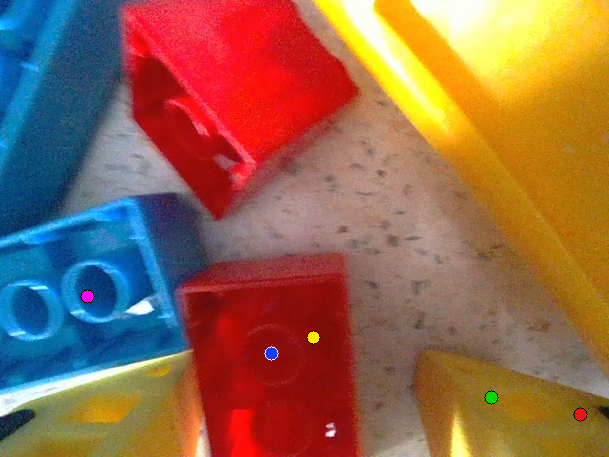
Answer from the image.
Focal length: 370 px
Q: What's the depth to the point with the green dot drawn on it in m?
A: ~0.068 m
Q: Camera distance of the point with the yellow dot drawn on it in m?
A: ~0.070 m
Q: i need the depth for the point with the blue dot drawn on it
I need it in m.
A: ~0.072 m
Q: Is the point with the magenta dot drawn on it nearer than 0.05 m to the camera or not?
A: no
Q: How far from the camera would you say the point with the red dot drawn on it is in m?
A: ~0.061 m
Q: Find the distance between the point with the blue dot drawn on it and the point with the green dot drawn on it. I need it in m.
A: ~0.042 m
